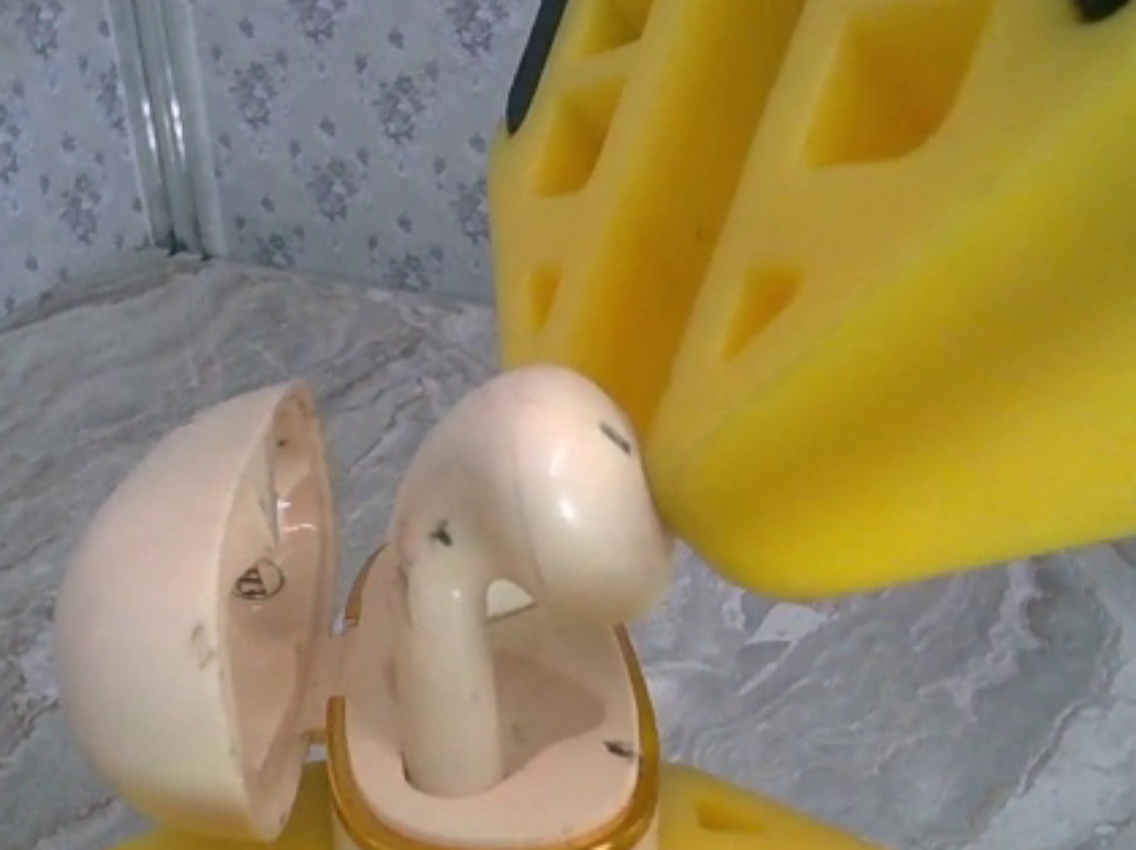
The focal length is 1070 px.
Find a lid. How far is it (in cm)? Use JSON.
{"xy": [183, 612], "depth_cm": 6.3}
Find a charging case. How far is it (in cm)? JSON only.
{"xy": [493, 826], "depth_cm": 6.3}
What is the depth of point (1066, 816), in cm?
35.5
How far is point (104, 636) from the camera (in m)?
0.064
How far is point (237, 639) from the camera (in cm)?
6.7
